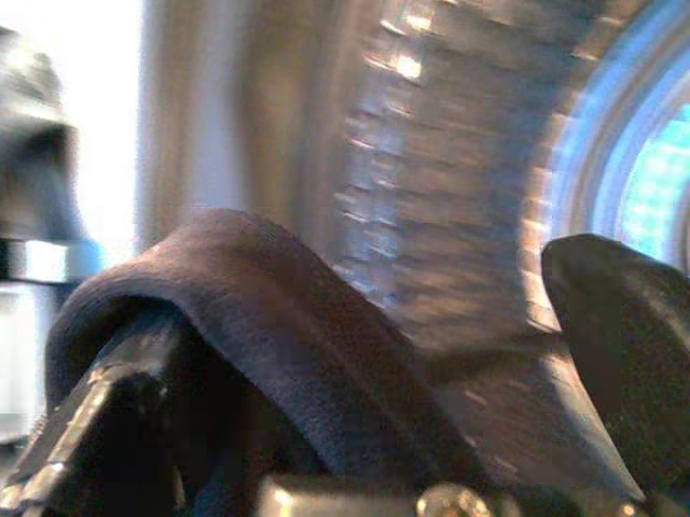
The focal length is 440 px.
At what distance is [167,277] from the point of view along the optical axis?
63mm

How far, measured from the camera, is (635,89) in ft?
1.50

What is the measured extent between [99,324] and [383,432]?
47 millimetres

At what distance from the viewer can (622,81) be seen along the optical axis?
0.46 meters

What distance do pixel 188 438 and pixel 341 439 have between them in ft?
0.07

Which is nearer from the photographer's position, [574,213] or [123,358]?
[123,358]

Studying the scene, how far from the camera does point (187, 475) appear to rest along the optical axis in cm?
6.3

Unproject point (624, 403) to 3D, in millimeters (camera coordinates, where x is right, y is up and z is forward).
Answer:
(47, -25, 73)

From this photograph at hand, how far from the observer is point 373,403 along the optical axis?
6.9 cm

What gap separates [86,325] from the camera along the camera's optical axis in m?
0.07

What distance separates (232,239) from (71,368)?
0.03m

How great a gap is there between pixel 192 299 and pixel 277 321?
0.041 ft

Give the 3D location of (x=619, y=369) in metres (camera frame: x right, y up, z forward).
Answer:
(0.047, -0.020, 0.075)

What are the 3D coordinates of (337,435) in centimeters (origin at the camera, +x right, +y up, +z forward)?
(-0.1, -2.7, 6.5)

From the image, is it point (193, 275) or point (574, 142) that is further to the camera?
point (574, 142)

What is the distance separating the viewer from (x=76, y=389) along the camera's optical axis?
0.06 meters

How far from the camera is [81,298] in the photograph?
0.07 meters

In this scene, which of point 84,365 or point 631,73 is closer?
point 84,365

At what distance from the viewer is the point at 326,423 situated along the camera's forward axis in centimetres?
6.4

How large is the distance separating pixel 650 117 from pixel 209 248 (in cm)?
54.4
